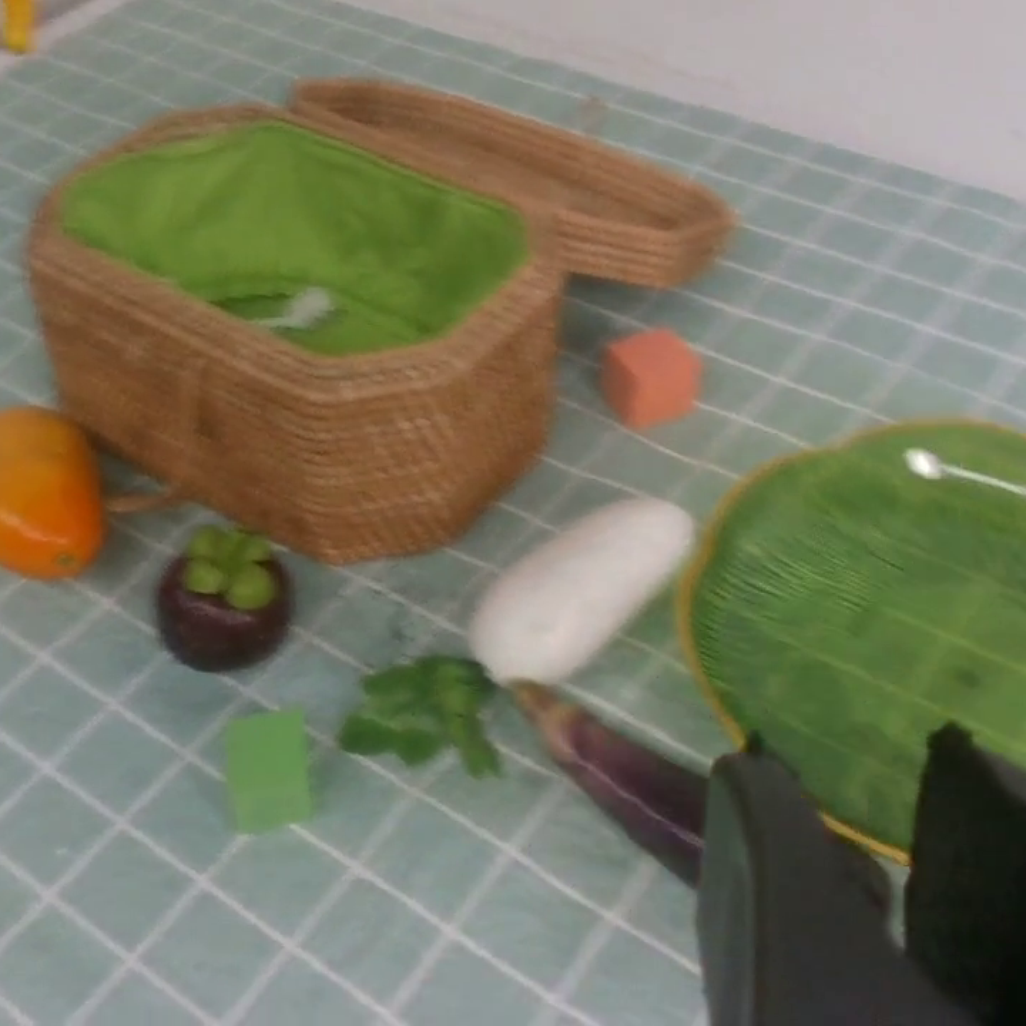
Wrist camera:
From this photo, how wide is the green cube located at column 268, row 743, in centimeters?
~3.3 cm
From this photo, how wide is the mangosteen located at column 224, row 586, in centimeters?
~6.0 cm
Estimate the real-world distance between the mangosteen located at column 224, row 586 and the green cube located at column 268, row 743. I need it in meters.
~0.075 m
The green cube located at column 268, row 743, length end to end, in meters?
~0.046 m
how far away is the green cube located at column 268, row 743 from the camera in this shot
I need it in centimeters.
~53.2 cm
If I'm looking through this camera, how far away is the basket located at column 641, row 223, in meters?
~0.738 m
